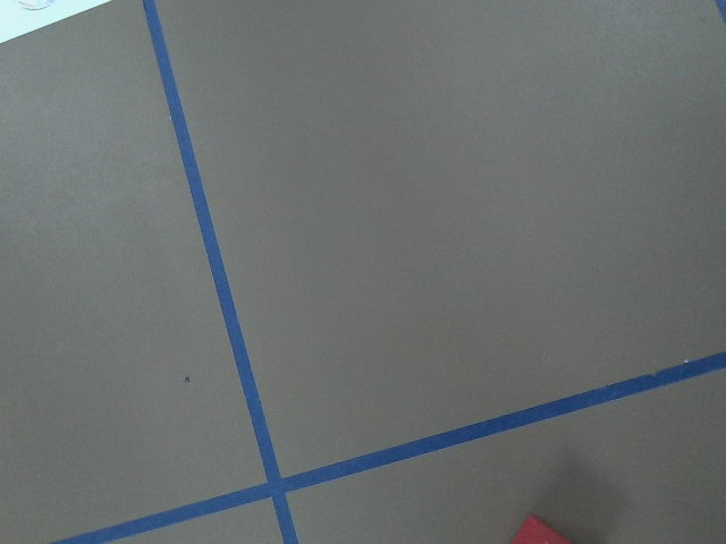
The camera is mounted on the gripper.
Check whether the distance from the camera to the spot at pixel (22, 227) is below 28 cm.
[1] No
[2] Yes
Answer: [1]
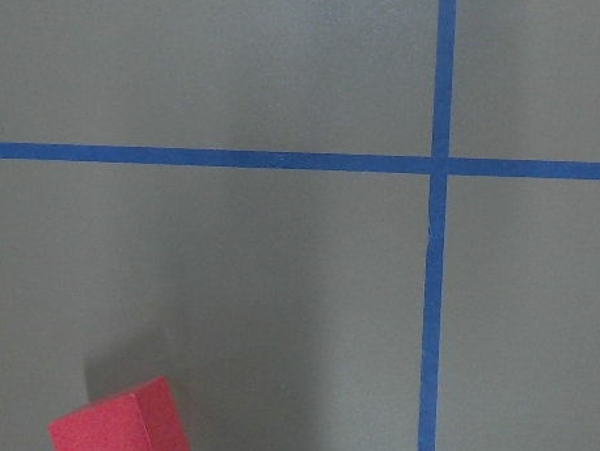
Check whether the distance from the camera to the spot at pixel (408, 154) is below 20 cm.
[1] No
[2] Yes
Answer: [1]
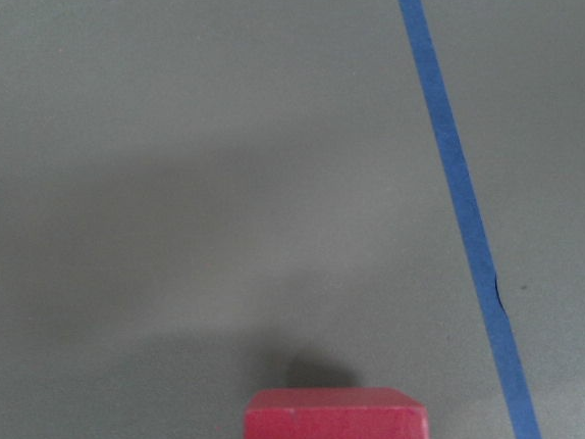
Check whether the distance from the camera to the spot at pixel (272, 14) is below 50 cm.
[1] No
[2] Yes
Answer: [2]
